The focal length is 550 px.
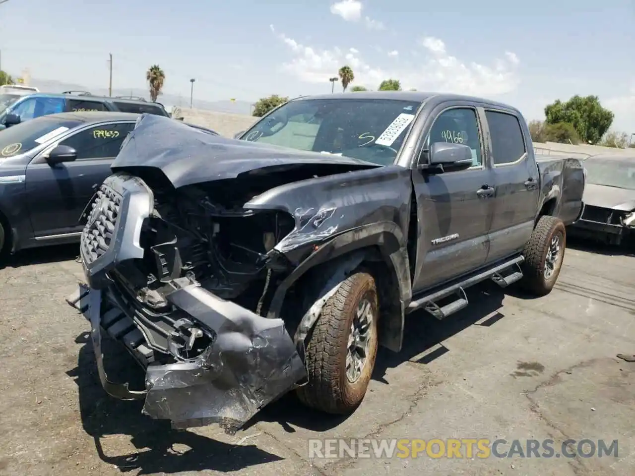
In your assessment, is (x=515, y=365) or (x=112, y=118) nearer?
(x=515, y=365)

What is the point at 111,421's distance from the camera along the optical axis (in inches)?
125

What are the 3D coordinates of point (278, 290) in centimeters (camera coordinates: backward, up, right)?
(-287, -27, -20)

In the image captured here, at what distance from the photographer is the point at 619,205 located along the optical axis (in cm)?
912

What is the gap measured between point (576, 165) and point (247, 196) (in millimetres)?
5831

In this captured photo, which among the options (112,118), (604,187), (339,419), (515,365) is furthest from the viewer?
(604,187)

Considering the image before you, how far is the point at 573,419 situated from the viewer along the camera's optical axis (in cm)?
369

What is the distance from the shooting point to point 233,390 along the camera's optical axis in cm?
266

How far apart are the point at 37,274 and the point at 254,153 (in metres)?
3.78

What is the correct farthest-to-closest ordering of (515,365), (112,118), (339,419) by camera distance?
(112,118), (515,365), (339,419)

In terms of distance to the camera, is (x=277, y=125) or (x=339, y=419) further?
(x=277, y=125)

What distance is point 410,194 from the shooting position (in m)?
3.72

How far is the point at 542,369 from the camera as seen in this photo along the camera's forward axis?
4.48 m

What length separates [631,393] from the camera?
418cm

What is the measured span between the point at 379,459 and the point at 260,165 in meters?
1.74

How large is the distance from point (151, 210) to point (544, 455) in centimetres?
265

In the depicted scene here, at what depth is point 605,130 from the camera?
2221 inches

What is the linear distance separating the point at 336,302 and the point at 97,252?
4.37 feet

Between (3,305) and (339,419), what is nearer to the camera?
(339,419)

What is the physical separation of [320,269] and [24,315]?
2894 millimetres

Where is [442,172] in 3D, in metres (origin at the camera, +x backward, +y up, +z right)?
(-4.02, 0.48, 0.91)

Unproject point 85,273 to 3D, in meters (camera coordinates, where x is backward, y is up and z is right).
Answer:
(-3.10, -0.20, -1.30)

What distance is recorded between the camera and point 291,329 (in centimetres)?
313
